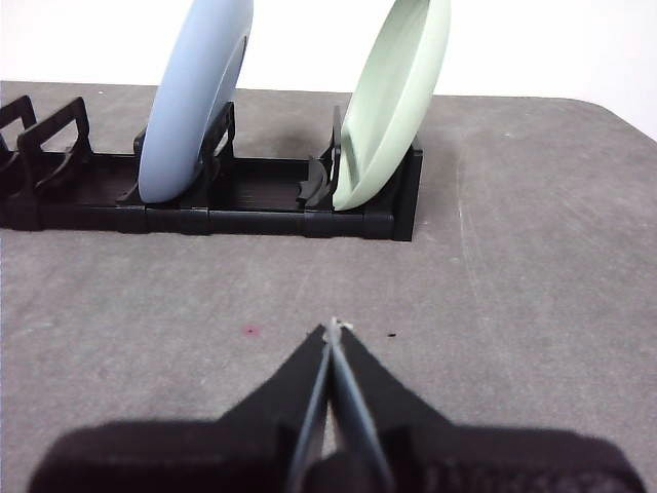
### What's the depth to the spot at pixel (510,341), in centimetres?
29.3

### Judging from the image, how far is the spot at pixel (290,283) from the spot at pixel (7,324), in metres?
0.178

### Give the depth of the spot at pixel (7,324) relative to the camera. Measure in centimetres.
28.9

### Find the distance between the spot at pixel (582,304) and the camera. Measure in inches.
12.8

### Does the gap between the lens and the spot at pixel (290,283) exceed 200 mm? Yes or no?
yes

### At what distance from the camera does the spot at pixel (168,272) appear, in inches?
13.3

